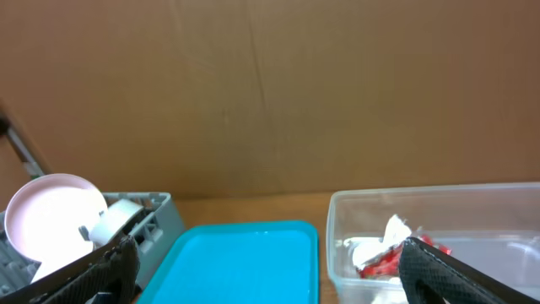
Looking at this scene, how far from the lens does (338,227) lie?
1.463 ft

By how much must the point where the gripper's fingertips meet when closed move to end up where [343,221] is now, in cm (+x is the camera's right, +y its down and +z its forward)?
(13.5, 9.0, 39.0)

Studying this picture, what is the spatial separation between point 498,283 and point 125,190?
0.916 metres

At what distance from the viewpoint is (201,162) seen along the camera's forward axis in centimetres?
71.5

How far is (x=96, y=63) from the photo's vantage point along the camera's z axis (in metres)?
0.650

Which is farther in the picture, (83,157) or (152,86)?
(83,157)

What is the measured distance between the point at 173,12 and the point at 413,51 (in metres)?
0.474

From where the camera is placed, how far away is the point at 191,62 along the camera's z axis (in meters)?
0.598

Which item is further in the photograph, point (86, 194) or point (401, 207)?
point (86, 194)

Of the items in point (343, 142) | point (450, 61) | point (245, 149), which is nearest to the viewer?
point (450, 61)

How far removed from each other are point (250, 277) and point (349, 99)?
0.393 m

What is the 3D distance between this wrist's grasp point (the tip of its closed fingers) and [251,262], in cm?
45.3

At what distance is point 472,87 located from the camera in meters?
0.503

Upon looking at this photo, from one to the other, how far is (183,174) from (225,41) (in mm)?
371

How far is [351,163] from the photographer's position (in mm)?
625

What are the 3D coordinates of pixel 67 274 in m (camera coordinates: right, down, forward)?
(-0.049, 0.030, 0.066)

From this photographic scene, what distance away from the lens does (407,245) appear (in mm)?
90

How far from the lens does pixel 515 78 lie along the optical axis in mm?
481

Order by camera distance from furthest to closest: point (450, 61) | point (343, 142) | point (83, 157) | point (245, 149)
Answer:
point (83, 157)
point (245, 149)
point (343, 142)
point (450, 61)

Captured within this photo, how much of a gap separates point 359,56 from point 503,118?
29.9 cm

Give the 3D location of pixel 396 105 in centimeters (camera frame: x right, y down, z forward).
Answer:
(25.8, -9.0, 54.8)

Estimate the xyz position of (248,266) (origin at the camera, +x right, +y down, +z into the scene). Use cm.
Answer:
(-3.5, 21.3, 50.3)

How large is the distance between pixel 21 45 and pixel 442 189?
0.975 metres

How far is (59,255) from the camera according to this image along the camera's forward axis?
0.481 meters

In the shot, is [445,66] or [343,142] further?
[343,142]

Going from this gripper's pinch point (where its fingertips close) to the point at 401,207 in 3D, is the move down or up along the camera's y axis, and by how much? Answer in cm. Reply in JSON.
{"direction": "down", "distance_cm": 6.0}

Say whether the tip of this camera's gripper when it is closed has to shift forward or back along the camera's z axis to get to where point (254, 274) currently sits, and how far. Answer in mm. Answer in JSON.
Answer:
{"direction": "forward", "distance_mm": 391}
